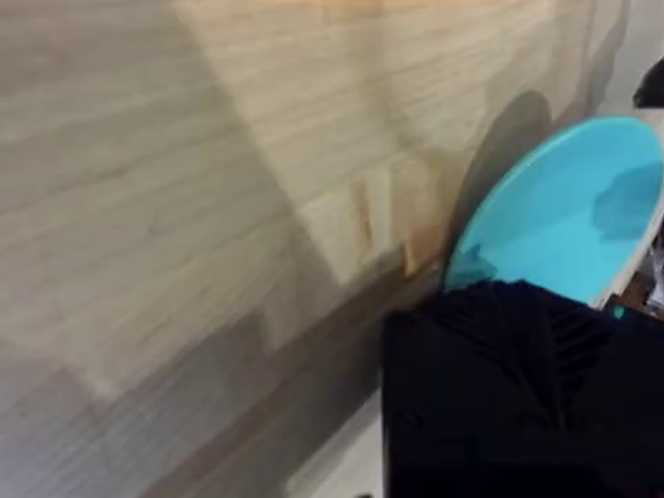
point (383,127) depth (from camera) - 12.9cm.
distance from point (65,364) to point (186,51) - 5.3cm.
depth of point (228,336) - 11.0cm.
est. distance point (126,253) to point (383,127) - 7.1cm.
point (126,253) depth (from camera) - 8.5cm.
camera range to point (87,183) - 7.7cm.
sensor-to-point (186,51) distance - 8.2cm.
